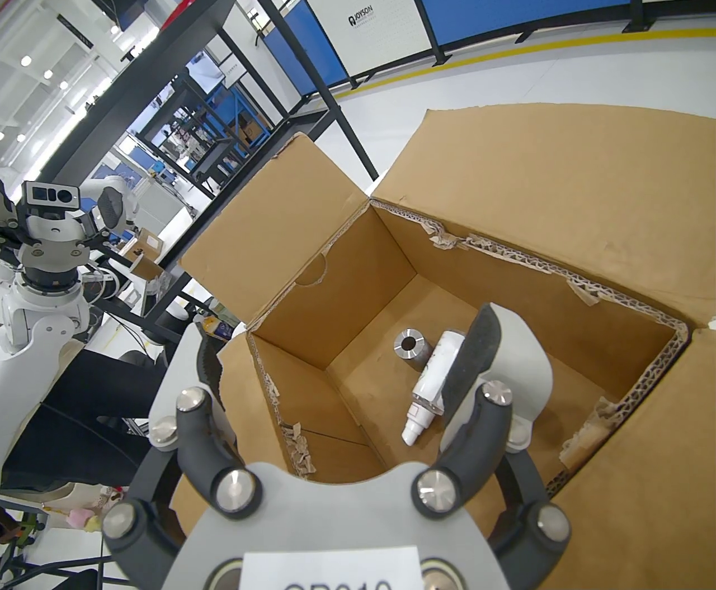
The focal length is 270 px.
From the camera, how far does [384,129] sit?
2.222m

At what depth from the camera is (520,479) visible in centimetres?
7.7

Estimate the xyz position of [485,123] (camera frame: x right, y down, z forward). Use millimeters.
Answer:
(132, -167, 254)

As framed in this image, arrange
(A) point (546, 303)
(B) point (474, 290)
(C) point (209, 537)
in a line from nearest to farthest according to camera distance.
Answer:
1. (C) point (209, 537)
2. (A) point (546, 303)
3. (B) point (474, 290)

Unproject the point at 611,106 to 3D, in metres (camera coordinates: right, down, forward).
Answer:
(0.191, -0.137, 0.175)

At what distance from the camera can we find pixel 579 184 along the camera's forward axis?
17.2 centimetres

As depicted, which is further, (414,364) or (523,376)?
(414,364)

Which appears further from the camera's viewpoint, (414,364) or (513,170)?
(414,364)

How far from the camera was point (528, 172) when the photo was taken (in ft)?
0.660

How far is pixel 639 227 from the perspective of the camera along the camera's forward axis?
0.462 feet

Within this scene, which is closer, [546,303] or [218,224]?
[546,303]

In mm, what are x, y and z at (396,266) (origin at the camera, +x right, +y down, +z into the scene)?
(68, -39, 400)

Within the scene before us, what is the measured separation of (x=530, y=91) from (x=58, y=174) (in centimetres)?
213.1

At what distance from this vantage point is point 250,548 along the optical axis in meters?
0.051

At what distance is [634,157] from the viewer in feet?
0.507

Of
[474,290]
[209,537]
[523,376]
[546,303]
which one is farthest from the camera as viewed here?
[474,290]

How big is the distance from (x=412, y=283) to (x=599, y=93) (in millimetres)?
1684

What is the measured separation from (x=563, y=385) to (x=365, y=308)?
0.820ft

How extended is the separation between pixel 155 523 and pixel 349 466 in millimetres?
225

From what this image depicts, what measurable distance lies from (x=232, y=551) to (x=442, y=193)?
0.900 feet

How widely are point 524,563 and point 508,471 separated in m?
0.024

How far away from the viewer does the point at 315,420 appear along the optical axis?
0.914ft

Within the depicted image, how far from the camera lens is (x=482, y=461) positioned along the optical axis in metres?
0.066
